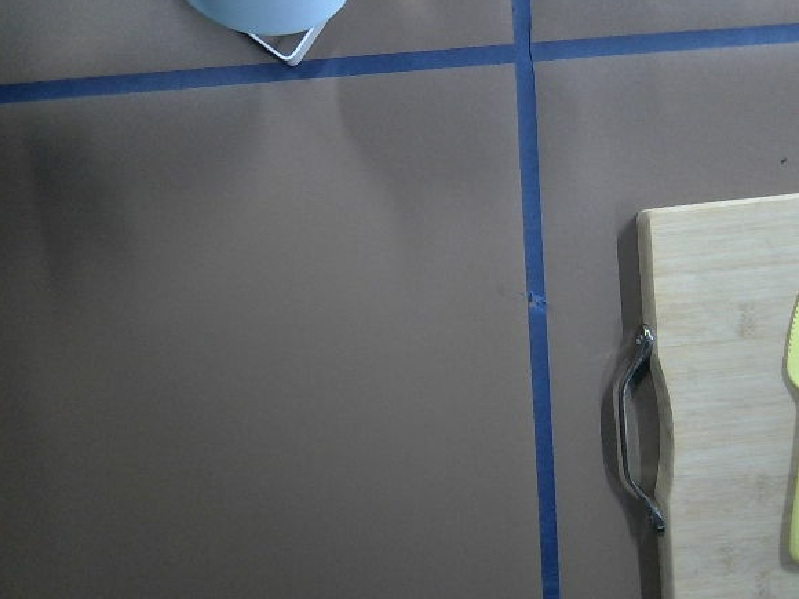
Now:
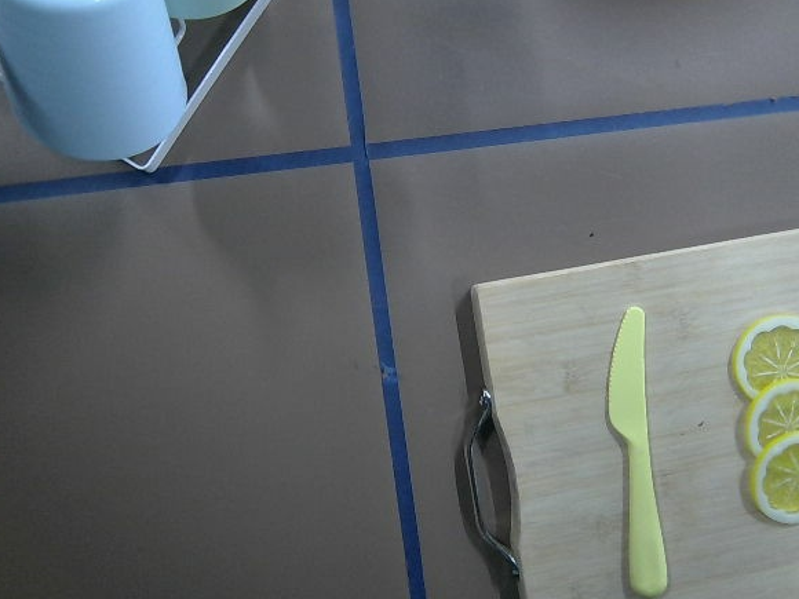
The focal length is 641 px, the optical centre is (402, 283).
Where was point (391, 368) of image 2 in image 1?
[540, 297]
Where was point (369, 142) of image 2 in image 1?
[535, 41]
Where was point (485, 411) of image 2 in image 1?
[644, 351]
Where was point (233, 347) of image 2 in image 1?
[371, 262]
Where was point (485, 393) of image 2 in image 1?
[646, 331]
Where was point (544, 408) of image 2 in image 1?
[713, 353]
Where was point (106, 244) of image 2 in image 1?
[244, 142]
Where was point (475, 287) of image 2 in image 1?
[646, 212]
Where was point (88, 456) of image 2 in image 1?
[217, 365]
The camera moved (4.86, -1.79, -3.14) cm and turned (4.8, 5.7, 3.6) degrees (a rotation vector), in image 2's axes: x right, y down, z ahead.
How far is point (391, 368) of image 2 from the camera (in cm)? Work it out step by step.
Match in image 1: (540, 297)
Lens distortion: small
Corrected for the turn = (540, 297) rotated by (-4.8, -5.7, -3.6) degrees = (477, 344)
Disparity in x = 477 − 391 = 86 px
Pixels from centre = 477 − 402 = 75 px
Depth = (focal length × move right − pixels from centre × move ahead) / disparity = (641 × 4.86 − 75 × (-3.14)) / 86 = (3115.26 − (-235.5)) / 86 = 3350.76 / 86 = 39.0 cm
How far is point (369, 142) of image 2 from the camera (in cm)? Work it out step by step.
Match in image 1: (535, 41)
Lens distortion: small
Corrected for the turn = (535, 41) rotated by (-4.8, -5.7, -3.6) degrees = (454, 98)
Disparity in x = 454 − 369 = 85 px
Pixels from centre = 454 − 402 = 52 px
Depth = (focal length × move right − pixels from centre × move ahead) / disparity = (641 × 4.86 − 52 × (-3.14)) / 85 = (3115.26 − (-163.28)) / 85 = 3278.54 / 85 = 38.6 cm
